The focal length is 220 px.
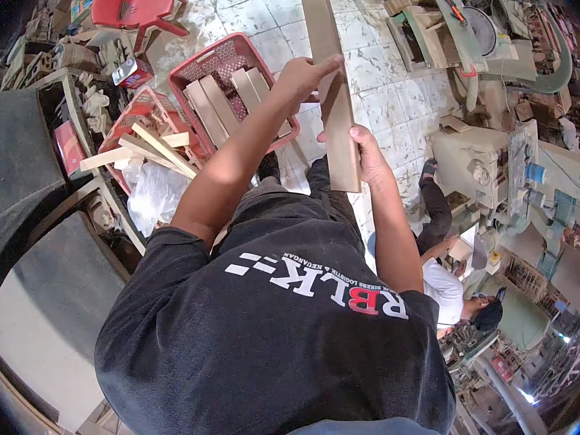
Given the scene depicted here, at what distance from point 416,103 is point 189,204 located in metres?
1.677

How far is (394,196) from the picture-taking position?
0.390 metres

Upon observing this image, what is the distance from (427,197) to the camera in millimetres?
1372

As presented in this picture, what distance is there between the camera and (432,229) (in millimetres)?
1210

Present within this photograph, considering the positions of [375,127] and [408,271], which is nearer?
[408,271]

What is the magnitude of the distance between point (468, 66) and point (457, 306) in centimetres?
128.5

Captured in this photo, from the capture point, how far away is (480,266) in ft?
4.037

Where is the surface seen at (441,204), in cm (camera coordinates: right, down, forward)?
(101.0, -8.9, 124.9)

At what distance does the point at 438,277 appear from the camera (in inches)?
35.76

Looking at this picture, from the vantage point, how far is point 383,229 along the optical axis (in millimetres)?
401

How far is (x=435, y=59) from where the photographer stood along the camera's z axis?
877 millimetres

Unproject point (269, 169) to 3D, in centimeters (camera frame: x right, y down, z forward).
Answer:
(-12.7, -29.4, 135.0)

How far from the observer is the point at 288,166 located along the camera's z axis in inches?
53.42

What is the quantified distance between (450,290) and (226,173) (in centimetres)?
111.7

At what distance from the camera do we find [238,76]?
0.920m

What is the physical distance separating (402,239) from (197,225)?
356 millimetres

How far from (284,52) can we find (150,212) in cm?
110.7

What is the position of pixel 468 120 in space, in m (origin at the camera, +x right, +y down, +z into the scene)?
(1.579, -0.889, 1.384)

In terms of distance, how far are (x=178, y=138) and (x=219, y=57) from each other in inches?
25.71
